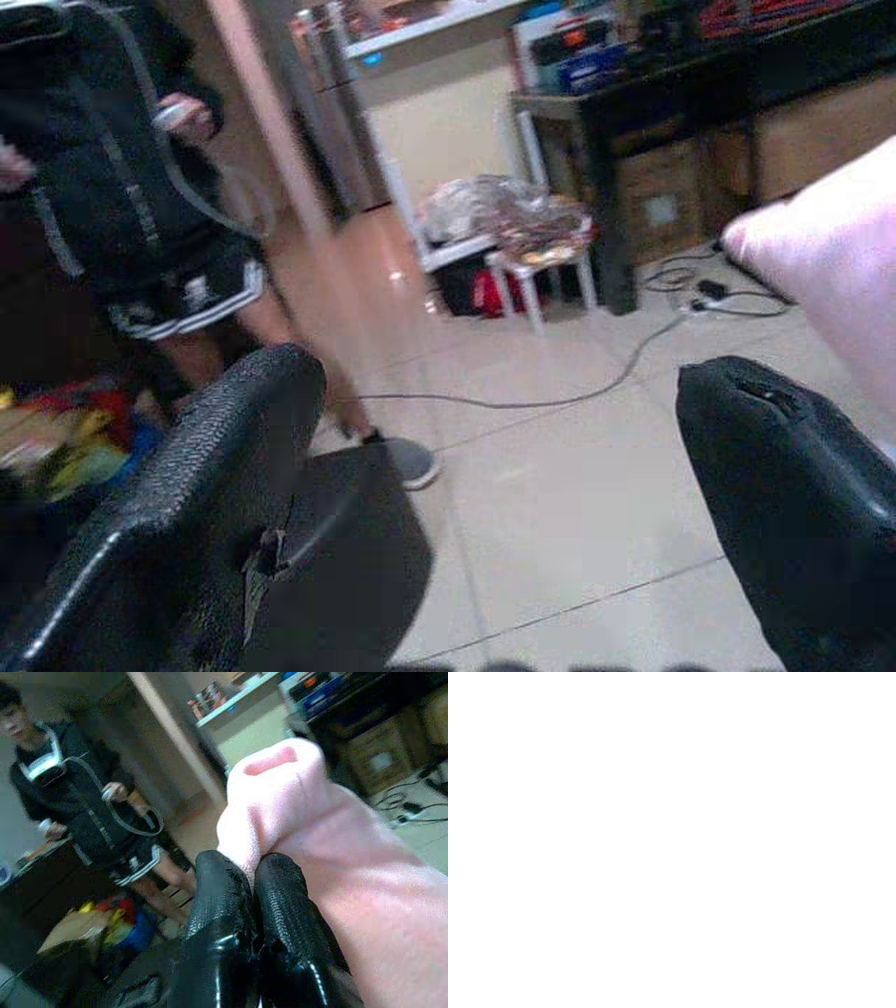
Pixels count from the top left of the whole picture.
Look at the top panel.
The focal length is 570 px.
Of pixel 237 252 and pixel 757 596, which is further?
pixel 237 252

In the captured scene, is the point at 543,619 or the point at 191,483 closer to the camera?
the point at 191,483

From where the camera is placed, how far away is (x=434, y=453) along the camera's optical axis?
1.469 m

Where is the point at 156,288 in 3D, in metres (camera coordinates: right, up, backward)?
(-0.612, 0.098, -1.160)

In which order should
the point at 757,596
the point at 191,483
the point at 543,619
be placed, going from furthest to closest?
1. the point at 543,619
2. the point at 757,596
3. the point at 191,483

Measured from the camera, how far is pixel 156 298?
1.167 metres

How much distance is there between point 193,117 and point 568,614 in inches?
45.29

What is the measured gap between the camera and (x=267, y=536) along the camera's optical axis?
0.242 feet

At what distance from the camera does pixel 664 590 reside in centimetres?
97.4

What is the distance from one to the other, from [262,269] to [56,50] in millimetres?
513

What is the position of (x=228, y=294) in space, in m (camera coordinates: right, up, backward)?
(-0.471, 0.087, -1.180)

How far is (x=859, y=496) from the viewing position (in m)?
0.062

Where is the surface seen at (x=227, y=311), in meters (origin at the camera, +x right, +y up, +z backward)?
(-0.473, 0.052, -1.179)

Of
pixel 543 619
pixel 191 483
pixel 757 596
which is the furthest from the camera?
pixel 543 619

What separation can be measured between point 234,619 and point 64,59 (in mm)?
1269

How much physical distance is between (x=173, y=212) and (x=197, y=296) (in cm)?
17.1

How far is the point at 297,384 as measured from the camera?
0.090m

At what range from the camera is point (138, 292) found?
115.7 centimetres

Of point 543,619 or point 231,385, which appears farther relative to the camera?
point 543,619

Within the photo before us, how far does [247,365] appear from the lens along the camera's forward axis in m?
0.091

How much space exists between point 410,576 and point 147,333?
0.728m

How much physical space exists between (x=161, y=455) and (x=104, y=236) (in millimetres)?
1222

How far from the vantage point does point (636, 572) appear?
3.336ft
